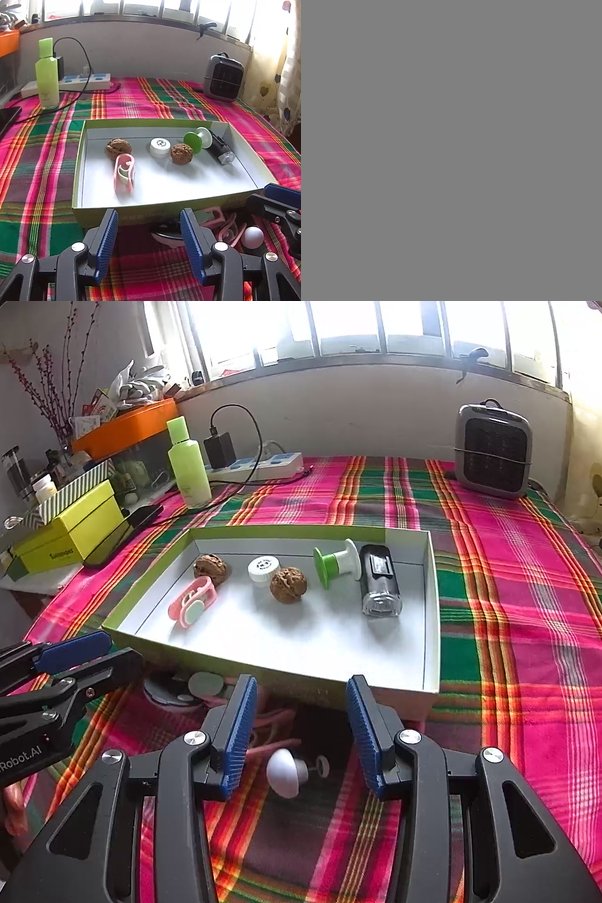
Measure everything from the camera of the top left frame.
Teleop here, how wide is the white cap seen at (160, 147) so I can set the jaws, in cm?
2.7 cm.

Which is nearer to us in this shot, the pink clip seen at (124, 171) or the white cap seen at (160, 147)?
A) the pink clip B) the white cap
A

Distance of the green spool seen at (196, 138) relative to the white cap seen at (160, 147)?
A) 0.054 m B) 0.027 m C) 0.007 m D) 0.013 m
A

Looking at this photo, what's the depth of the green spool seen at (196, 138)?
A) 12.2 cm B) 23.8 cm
B

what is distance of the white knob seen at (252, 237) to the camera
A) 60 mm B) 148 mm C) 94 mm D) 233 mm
B

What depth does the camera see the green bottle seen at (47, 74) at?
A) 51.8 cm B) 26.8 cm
B

